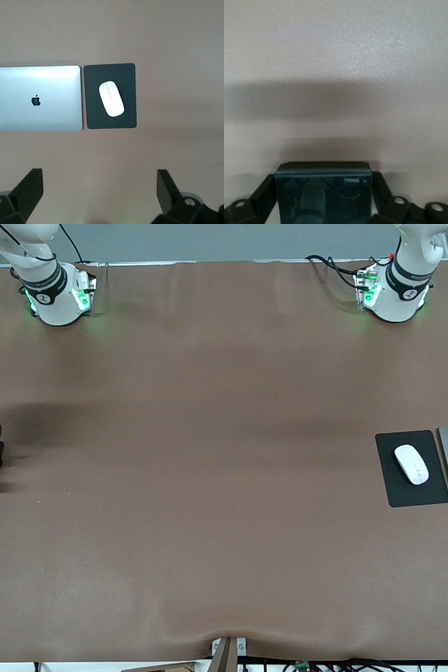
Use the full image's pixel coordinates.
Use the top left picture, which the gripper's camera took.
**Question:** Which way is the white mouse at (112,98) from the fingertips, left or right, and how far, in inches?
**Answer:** 0.4 to the right

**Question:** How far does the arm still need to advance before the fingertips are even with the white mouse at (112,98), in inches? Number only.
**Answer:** 17.4

